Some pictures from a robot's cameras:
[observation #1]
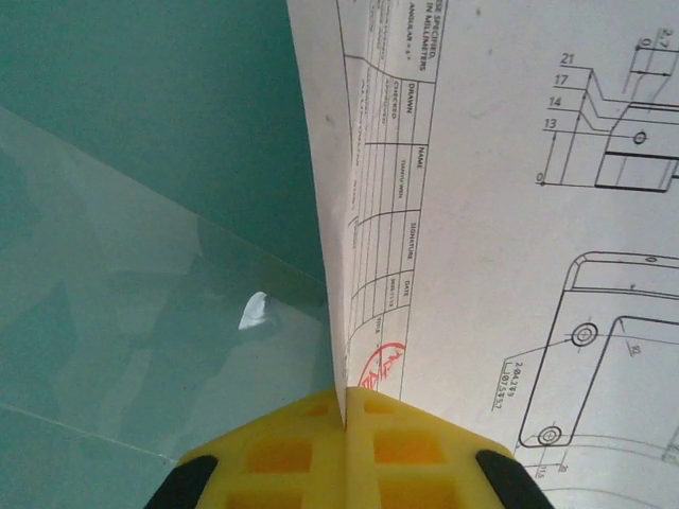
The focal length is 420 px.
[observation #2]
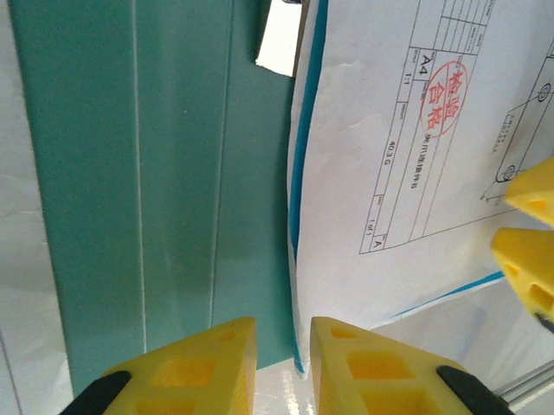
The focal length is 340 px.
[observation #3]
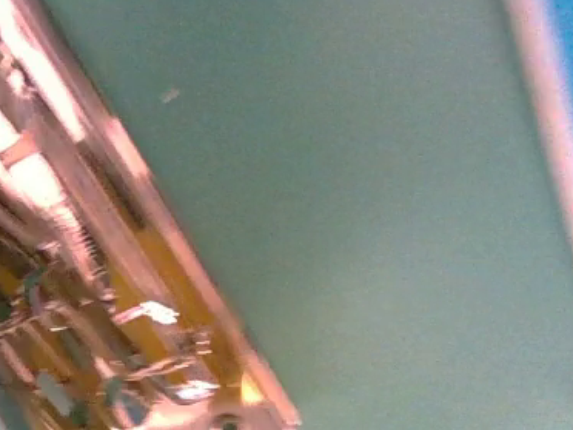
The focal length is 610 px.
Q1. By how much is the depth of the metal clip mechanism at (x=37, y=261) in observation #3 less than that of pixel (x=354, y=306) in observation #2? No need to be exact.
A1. 64 mm

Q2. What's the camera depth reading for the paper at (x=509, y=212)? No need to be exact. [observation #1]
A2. about 109 mm

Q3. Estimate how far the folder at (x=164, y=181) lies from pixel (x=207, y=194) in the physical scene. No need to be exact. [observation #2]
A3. about 12 mm

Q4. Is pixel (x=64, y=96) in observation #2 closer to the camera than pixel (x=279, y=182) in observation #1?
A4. yes

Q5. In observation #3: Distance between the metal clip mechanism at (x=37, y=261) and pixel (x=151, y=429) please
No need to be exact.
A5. about 34 mm

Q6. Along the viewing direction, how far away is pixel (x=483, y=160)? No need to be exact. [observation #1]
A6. about 103 mm

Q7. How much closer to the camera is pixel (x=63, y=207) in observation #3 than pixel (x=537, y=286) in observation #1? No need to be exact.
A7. 38 mm

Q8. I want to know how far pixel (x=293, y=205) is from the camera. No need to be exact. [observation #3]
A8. about 87 mm

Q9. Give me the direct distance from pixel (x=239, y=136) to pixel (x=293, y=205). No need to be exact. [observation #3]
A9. about 13 mm

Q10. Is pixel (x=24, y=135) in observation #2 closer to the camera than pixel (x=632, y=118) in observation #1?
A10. yes

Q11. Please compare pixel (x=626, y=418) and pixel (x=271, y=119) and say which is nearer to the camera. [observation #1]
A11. pixel (x=271, y=119)

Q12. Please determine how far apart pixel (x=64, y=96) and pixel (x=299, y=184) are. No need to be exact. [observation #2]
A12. about 63 mm

